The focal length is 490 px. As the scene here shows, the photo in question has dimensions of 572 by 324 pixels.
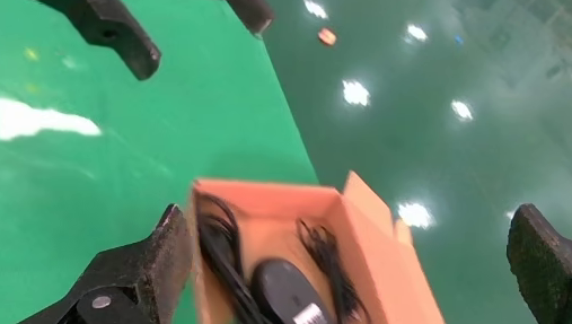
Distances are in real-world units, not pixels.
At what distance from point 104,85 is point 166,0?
0.259 m

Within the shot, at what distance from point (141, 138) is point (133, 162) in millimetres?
44

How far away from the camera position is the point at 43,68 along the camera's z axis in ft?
2.092

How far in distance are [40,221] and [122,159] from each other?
0.123 metres

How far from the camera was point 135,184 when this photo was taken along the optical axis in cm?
56.2

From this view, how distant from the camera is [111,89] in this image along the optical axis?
2.158ft

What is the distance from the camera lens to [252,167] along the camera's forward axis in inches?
25.65

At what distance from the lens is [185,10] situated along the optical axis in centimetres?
86.1

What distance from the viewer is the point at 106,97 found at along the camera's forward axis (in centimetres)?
64.4

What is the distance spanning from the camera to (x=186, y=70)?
74.7 centimetres

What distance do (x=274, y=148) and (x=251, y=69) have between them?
183 mm

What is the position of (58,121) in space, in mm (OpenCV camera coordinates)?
(-264, -46, 589)

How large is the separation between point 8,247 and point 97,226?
0.079 meters

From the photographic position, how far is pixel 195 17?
0.860m

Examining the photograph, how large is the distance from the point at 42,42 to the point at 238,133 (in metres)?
0.279

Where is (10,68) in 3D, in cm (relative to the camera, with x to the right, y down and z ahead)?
(-33.0, -11.2, 61.6)

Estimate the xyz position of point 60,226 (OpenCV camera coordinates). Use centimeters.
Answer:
(-22.0, 6.3, 49.1)

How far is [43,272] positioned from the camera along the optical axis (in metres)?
0.449
